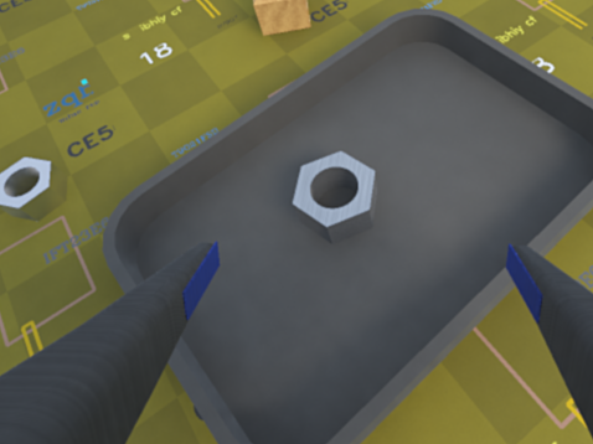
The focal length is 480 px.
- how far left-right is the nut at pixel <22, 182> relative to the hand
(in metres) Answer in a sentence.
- To line the gripper up with the nut at pixel <22, 182>, it needs to move 0.17m to the left.
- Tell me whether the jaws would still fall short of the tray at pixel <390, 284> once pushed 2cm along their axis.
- yes
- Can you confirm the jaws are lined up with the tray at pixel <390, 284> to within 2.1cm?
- no
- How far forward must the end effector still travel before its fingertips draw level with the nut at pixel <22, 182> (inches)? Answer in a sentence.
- Moving straight along its axis, the tool tip reaches the level of the nut at pixel <22, 182> after 3in.
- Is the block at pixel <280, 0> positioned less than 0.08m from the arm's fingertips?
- no
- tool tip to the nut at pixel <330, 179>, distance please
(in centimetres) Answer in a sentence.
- Distance from the claw tips to the nut at pixel <330, 179> is estimated at 7cm.
